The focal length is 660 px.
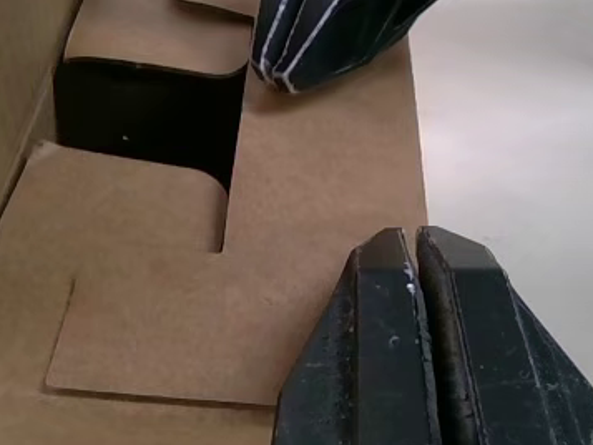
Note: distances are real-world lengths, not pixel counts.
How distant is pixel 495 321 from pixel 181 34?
0.086 meters

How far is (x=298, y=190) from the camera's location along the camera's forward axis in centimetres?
10.9

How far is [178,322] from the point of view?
0.301 feet

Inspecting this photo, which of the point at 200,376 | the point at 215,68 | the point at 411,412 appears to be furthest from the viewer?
the point at 215,68

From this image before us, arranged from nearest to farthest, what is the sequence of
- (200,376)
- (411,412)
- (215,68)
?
(411,412) < (200,376) < (215,68)

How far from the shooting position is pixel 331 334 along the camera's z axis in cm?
7.2

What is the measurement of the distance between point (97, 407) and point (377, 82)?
0.075 metres

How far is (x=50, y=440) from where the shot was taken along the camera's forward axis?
9.8 centimetres

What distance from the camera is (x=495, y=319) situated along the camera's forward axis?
6.7cm

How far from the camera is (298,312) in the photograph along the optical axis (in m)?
0.094

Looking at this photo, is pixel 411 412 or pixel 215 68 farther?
pixel 215 68

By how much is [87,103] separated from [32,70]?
0.057 ft

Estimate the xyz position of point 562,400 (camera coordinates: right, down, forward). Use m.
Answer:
(0.025, 0.017, 0.061)

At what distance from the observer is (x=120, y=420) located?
9.1cm

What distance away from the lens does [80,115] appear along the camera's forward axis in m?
0.130

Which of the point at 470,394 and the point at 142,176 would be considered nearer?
the point at 470,394

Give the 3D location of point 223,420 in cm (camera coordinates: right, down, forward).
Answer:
(-1.0, 2.7, 8.9)

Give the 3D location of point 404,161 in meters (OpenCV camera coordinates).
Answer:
(0.019, -0.011, 0.116)

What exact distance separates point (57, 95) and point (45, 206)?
33 millimetres

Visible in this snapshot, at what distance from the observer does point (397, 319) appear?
69 mm

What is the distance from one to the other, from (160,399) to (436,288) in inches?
1.50

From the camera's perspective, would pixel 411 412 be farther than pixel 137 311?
No

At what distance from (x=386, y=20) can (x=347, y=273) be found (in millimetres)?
62
